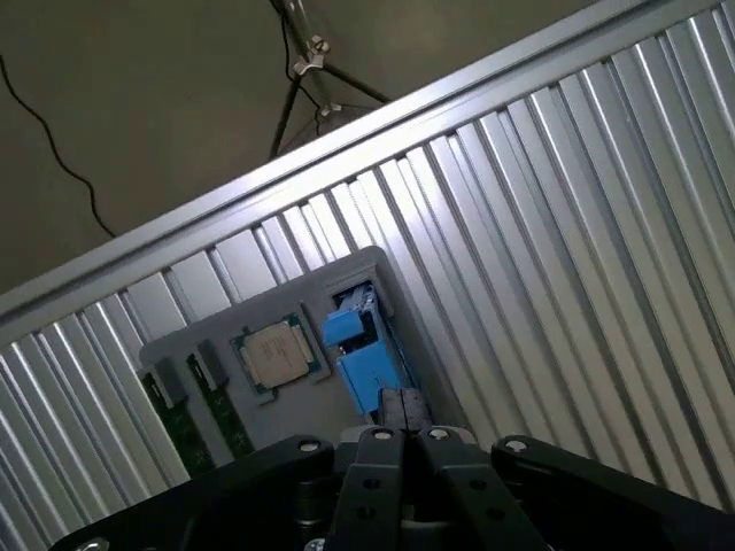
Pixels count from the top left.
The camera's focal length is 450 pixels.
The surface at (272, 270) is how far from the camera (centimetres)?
roughly 34.0 centimetres
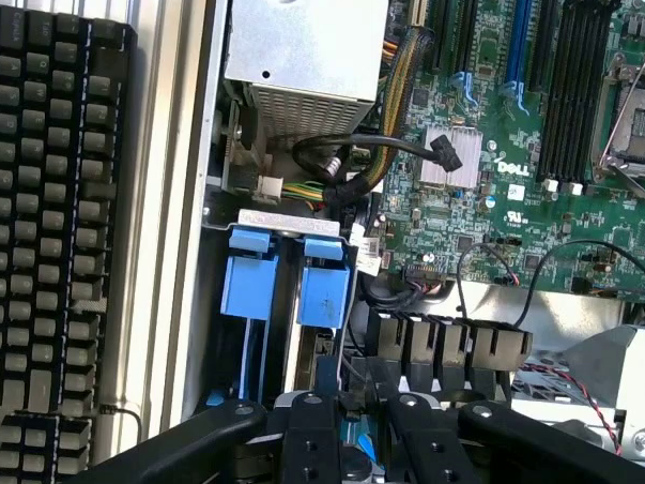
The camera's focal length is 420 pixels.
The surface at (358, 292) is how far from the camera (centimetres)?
roughly 33.2 centimetres
